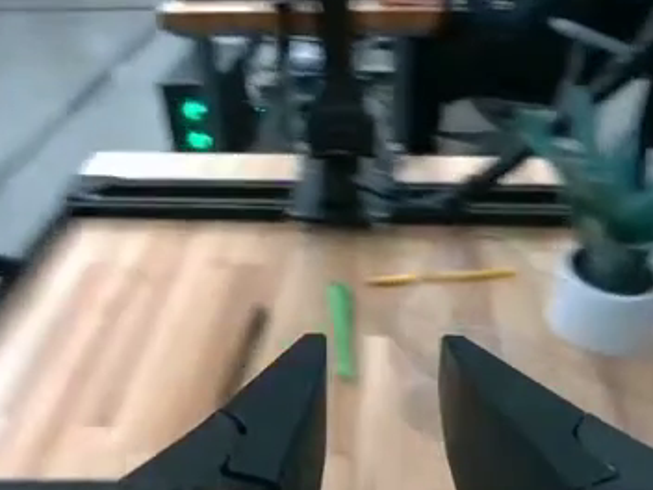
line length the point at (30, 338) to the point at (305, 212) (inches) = 13.8
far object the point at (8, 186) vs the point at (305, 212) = point at (8, 186)
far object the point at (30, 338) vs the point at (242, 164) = point at (242, 164)
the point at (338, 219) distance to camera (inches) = 30.5
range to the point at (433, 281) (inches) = 27.1
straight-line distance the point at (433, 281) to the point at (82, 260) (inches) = 17.0
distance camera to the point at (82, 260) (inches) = 29.6
